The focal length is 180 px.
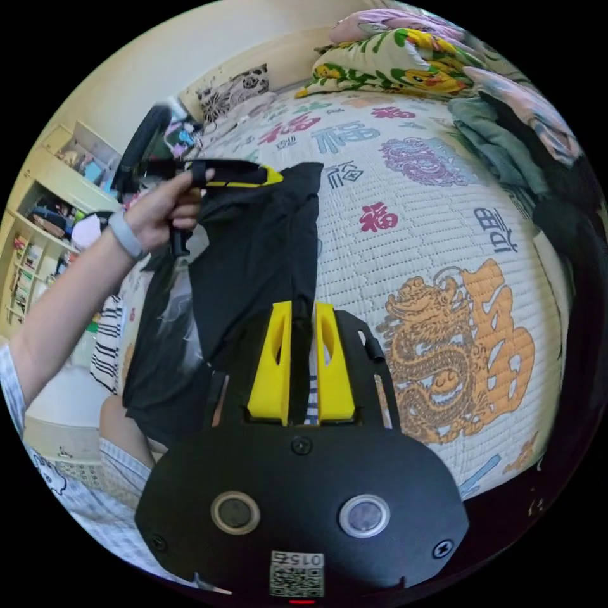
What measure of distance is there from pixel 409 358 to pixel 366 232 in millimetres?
132

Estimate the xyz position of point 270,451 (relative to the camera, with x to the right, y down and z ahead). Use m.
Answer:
(-0.010, 0.042, 0.042)

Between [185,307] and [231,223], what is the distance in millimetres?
153

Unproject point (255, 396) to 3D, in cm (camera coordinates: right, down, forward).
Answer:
(-1.9, 3.4, 6.3)

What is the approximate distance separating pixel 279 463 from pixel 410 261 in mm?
176

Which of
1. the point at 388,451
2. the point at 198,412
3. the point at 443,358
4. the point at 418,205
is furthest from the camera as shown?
the point at 198,412

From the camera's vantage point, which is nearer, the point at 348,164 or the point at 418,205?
the point at 418,205

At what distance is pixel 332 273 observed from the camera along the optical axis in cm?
17.7

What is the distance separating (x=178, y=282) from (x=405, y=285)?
34.8 cm

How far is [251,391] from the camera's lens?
0.06 m

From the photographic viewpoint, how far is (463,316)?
0.12 meters

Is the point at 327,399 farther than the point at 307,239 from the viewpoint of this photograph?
No

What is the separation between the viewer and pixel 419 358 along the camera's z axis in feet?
0.41

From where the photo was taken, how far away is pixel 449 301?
0.12 metres

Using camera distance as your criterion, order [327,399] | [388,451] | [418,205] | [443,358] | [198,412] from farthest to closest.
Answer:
[198,412] → [418,205] → [443,358] → [327,399] → [388,451]

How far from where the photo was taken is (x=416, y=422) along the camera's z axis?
4.35 inches

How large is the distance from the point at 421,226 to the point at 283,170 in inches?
9.46

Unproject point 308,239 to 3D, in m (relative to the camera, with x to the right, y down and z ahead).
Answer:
(0.005, -0.077, 0.189)

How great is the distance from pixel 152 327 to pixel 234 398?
0.35 metres

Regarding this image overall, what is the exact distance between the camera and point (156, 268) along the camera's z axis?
1.057 feet

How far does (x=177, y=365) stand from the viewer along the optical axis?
0.23 m

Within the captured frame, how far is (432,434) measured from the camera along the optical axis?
101 millimetres
